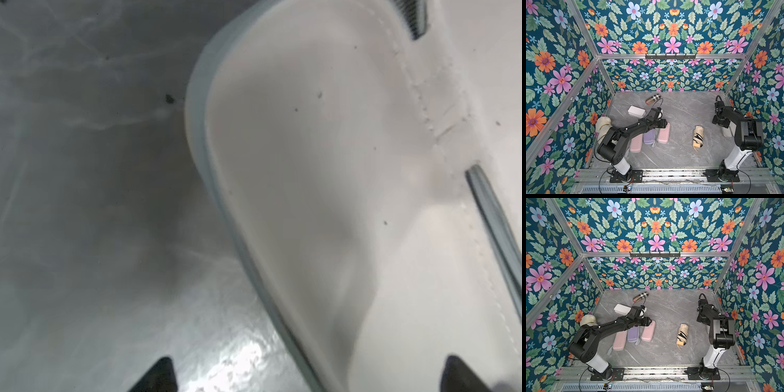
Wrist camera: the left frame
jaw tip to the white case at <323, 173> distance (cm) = 5.7
